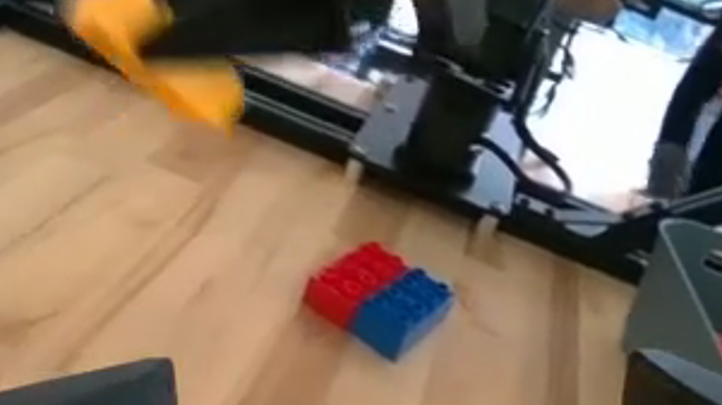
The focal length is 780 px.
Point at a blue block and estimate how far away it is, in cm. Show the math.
Pixel: (399, 317)
Edge pixels: (382, 292), (425, 335)
Span in pixels = √((425 − 382)² + (335 − 292)²) = 61 px
Actual span ≈ 3.3 cm
Distance from the camera = focal length × actual span / span in pixels = 780 × 3.3 / 61 = 42.2 cm
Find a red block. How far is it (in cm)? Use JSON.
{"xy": [351, 281], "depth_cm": 44.0}
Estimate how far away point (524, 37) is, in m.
0.519
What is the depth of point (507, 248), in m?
0.567
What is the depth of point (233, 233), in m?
0.476
